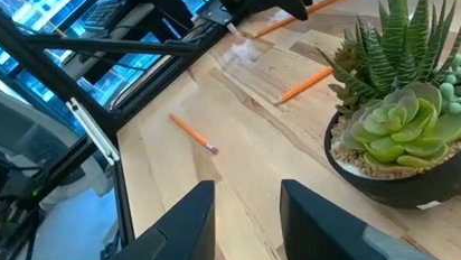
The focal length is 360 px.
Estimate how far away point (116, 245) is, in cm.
46.2
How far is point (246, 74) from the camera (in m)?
0.555
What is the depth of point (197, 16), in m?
0.853
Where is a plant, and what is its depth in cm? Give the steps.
Position in the image: (397, 130)
Edges: (375, 166), (438, 90)
Size in pixels = √((438 - 375)² + (166 - 90)²) = 99 px
Real size ≈ 5.9 cm
Depth = focal length · real size / size in pixels = 360 · 5.9 / 99 = 21.5 cm
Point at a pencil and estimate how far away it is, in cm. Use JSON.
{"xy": [179, 121], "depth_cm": 57.7}
